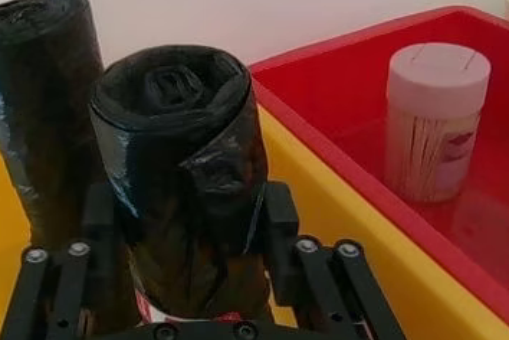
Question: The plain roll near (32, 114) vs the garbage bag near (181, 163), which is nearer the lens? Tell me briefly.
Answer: It's the garbage bag.

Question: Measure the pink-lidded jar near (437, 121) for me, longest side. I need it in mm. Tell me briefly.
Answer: Approximately 98 mm.

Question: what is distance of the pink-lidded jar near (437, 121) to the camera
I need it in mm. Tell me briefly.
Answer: The camera is 320 mm from the pink-lidded jar near (437, 121).

